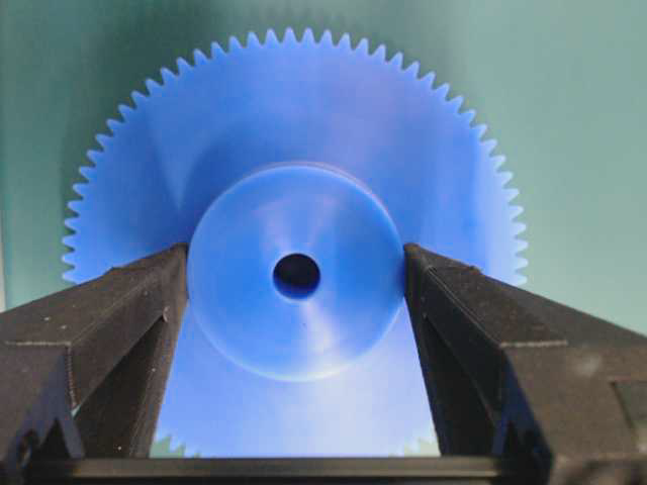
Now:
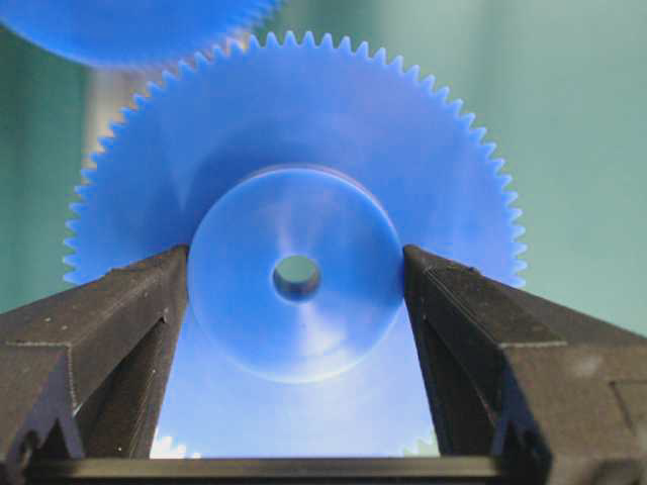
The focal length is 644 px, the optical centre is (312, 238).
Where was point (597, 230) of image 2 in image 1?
[606, 122]
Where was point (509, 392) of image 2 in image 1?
on the gripper
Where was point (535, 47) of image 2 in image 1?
out of view
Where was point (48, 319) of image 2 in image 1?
on the gripper
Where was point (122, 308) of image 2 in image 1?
on the gripper
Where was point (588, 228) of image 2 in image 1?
[591, 119]
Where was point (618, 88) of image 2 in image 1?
out of view
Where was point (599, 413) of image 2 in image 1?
on the gripper
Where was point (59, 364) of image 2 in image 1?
on the gripper
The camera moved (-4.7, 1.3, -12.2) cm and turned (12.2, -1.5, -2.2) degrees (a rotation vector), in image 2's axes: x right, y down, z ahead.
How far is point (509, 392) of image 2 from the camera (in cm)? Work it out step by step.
Match in image 1: it moves with the camera, so can't triangulate
Depth by eye ≈ 9.6 cm
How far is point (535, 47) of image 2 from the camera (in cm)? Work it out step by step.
Match in image 1: out of view, so can't triangulate
Depth by eye ≈ 30.9 cm
